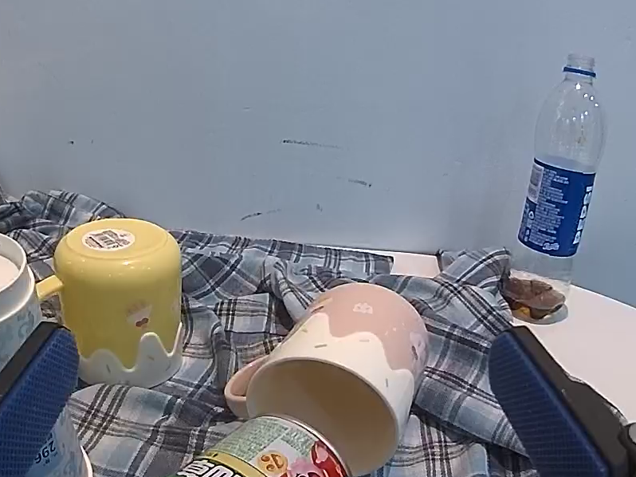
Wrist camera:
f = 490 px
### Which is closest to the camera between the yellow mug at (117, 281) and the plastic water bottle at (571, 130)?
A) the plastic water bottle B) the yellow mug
B)

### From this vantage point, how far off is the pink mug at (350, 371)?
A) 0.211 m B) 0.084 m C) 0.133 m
A)

